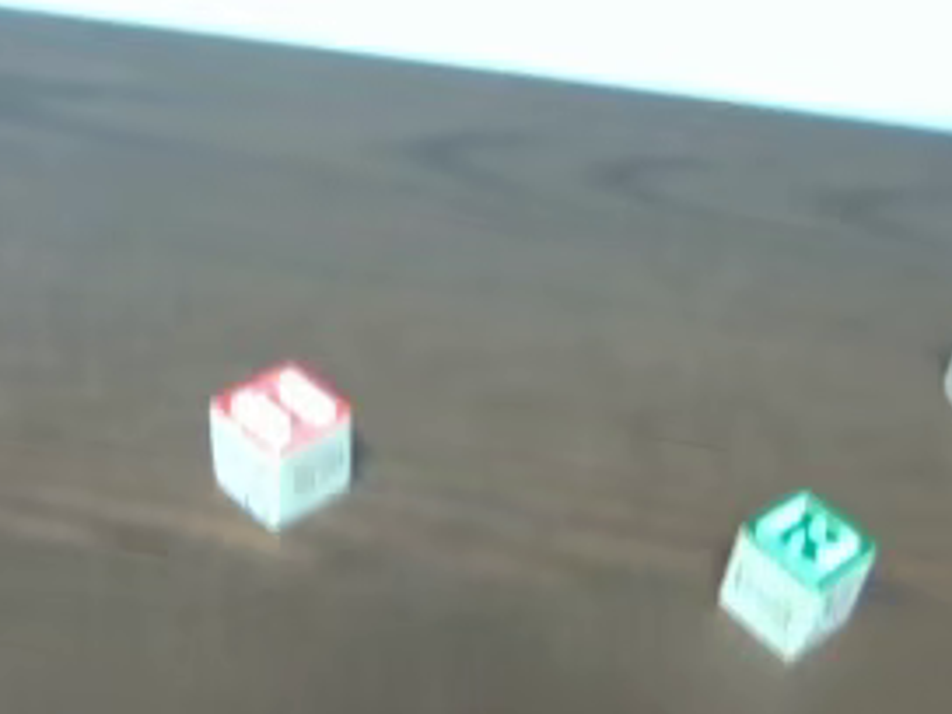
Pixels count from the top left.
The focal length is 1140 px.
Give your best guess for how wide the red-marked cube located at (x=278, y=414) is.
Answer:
The physical width of the red-marked cube located at (x=278, y=414) comes out to 4.2 centimeters.
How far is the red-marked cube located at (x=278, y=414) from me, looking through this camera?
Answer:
The depth of the red-marked cube located at (x=278, y=414) is 32.4 centimeters.
